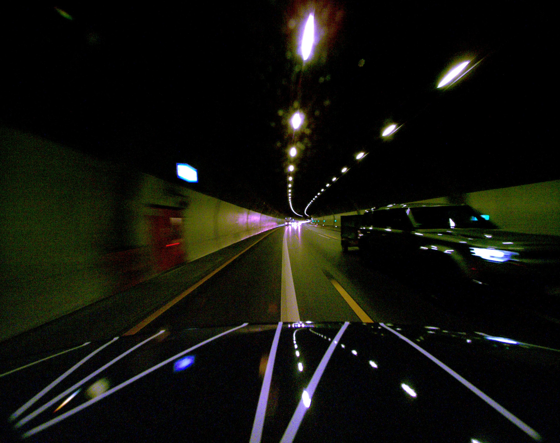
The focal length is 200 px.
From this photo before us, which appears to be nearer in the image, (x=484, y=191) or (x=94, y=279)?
(x=94, y=279)

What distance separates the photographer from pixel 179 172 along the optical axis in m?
6.58

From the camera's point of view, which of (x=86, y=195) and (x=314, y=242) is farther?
(x=314, y=242)

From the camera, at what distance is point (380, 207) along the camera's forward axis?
25708 mm

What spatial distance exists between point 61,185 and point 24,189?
51cm

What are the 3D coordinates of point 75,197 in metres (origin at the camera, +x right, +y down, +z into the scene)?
(-3.99, -0.50, 3.81)

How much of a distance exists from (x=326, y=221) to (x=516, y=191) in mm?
56347

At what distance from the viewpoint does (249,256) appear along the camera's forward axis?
9.79 meters

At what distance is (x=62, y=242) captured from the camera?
3.63 meters

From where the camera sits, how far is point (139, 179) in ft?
17.3

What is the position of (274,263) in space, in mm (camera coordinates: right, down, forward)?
(-256, 1612, 7918)

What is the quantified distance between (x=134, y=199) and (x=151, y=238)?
1346 millimetres

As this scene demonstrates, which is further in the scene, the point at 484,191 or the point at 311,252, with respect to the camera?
the point at 484,191

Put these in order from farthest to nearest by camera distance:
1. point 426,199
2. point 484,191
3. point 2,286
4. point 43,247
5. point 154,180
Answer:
1. point 426,199
2. point 484,191
3. point 154,180
4. point 43,247
5. point 2,286

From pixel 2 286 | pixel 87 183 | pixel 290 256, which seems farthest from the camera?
pixel 290 256

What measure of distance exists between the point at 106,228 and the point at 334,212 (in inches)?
1977

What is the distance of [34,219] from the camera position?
324cm

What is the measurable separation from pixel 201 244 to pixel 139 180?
4.85 meters

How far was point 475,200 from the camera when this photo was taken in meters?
12.9

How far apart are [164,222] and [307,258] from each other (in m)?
6.09

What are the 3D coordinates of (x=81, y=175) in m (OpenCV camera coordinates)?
(-3.90, -0.93, 3.84)

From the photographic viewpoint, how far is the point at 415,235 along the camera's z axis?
550cm

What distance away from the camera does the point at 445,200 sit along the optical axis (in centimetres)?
1525
